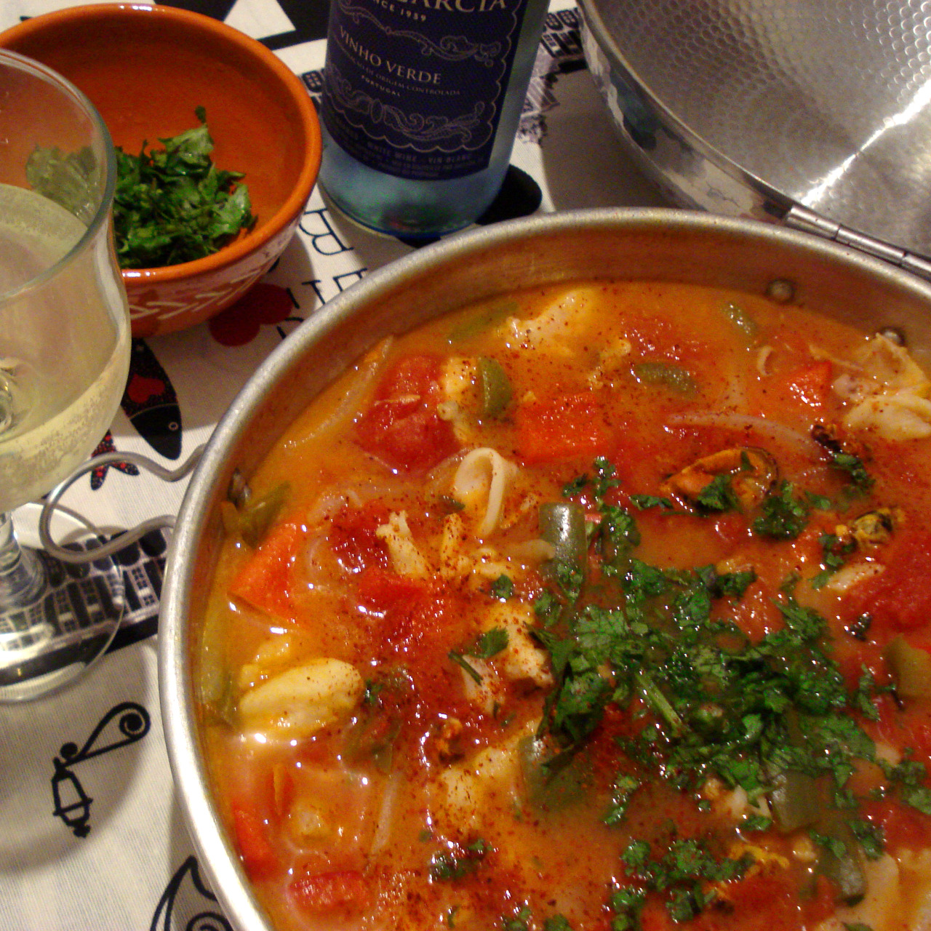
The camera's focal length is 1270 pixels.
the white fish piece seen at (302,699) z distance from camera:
14 inches
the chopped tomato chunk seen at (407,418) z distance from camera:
16 inches
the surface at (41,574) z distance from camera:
16 inches
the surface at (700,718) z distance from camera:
14 inches
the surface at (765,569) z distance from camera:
16 inches
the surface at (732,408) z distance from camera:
17 inches
